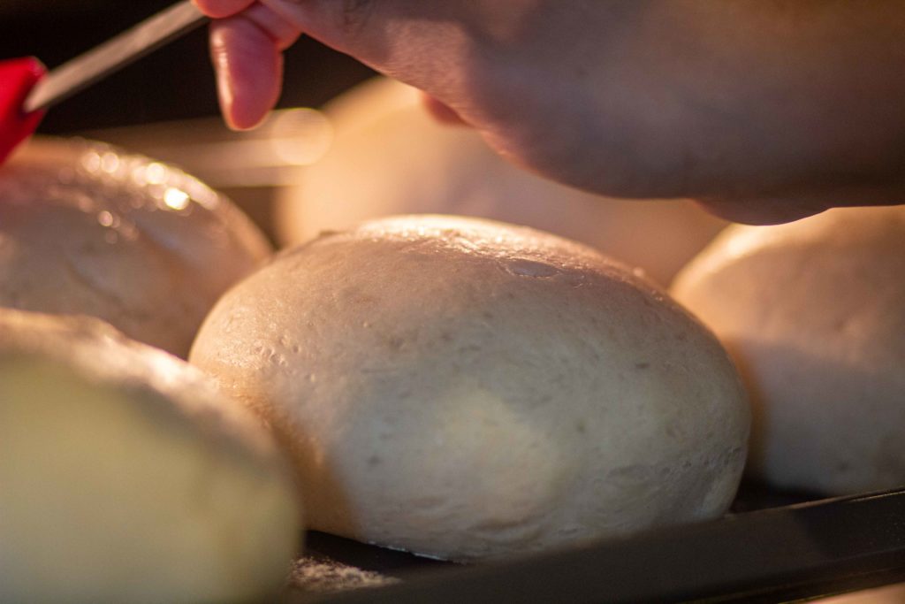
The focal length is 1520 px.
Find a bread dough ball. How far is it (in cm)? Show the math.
Pixel: (480, 388)
Opposite edges: (199, 334), (742, 443)
Size in the image = sqrt((742 - 199)^2 + (443 - 334)^2) = 554 px
Physical size ≈ 8.8 cm
Depth = focal length * physical size / size in the image = 1520 * 8.8 / 554 = 24.1 cm
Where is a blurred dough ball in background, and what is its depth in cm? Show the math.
Pixel: (466, 183)
Opposite edges: (317, 161), (709, 237)
Size in the image = sqrt((709 - 317)^2 + (237 - 161)^2) = 399 px
Physical size ≈ 9.2 cm
Depth = focal length * physical size / size in the image = 1520 * 9.2 / 399 = 35.0 cm
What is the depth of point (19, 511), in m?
0.201
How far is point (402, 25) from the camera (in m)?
0.238
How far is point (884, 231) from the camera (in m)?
0.278
